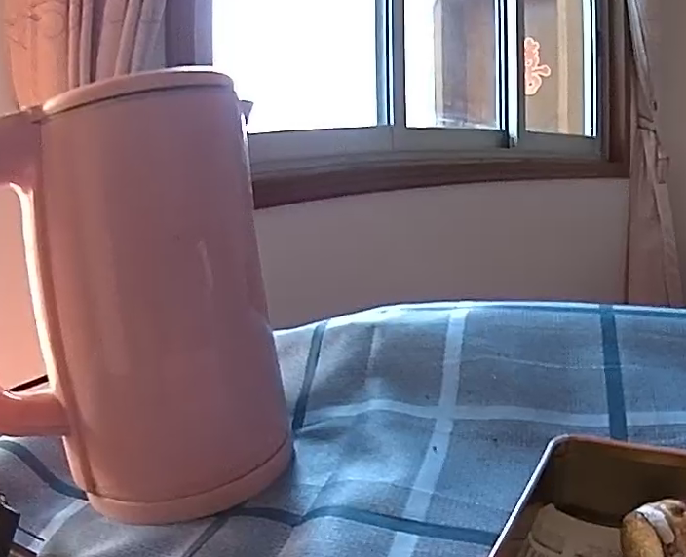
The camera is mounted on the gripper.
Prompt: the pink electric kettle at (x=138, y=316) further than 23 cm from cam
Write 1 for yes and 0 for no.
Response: 1

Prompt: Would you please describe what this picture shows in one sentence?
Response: A pink kettle stands on a table with a blue-grey checked cloth, with an open-topped container at the lower right and a curtained window in the background.

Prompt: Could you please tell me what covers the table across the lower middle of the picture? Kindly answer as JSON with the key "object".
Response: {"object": "tablecloth"}

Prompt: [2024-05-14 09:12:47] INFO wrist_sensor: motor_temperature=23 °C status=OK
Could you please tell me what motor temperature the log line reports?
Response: 23 °C

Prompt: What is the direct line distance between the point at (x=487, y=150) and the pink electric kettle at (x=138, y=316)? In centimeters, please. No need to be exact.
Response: 157 cm

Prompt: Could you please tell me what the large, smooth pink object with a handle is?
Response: A kettle

